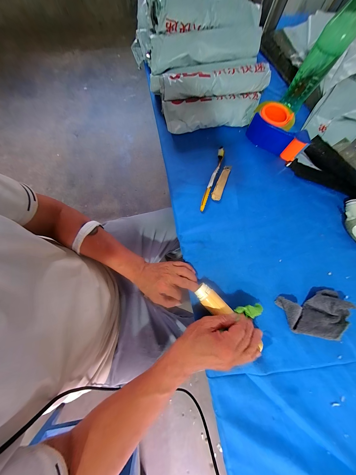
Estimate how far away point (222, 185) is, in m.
0.395
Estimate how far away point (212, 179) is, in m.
0.382
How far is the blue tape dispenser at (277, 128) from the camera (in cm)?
41.4
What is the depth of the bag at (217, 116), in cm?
42.0
